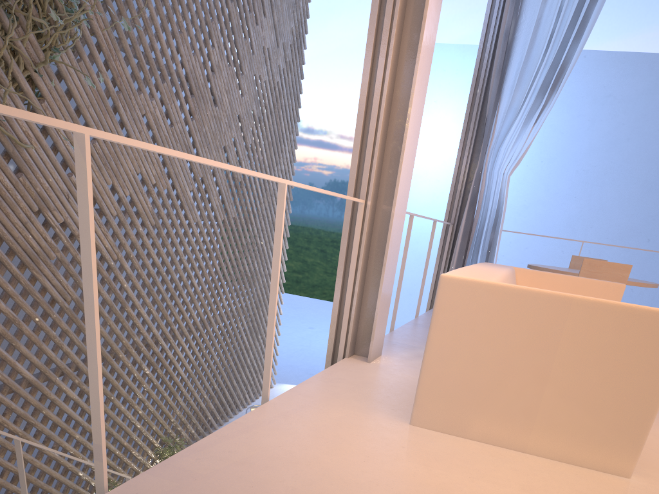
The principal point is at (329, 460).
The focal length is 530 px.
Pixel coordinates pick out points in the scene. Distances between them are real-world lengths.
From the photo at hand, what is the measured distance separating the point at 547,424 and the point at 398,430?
33cm

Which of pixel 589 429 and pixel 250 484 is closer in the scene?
pixel 250 484

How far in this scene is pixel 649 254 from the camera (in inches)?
318

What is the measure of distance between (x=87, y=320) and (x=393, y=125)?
1.28m

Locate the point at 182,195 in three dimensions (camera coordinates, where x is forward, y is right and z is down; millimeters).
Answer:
(3316, -921, -1658)

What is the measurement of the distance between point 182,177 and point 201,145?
0.32 meters

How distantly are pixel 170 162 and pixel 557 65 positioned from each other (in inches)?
86.5

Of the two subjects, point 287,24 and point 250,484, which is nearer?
point 250,484

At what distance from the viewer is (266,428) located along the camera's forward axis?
1136mm

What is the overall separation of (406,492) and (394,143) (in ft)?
3.92

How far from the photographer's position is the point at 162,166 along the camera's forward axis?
3.05m

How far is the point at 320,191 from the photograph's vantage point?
1.29 metres

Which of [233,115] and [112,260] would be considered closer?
[112,260]

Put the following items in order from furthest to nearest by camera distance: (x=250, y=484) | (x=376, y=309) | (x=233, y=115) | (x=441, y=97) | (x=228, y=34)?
(x=441, y=97), (x=233, y=115), (x=228, y=34), (x=376, y=309), (x=250, y=484)

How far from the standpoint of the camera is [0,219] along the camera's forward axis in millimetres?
2098

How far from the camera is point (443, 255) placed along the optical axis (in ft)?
10.9

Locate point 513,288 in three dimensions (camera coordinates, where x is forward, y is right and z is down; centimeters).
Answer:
(109, 38, -35)

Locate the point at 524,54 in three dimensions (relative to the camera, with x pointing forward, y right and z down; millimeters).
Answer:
(2864, 1057, -2194)

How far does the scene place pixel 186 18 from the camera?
9.78 ft

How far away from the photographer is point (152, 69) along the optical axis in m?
2.80

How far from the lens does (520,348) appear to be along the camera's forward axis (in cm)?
113

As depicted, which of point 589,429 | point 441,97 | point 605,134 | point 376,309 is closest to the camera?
point 589,429

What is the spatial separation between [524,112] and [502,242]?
6.26 meters
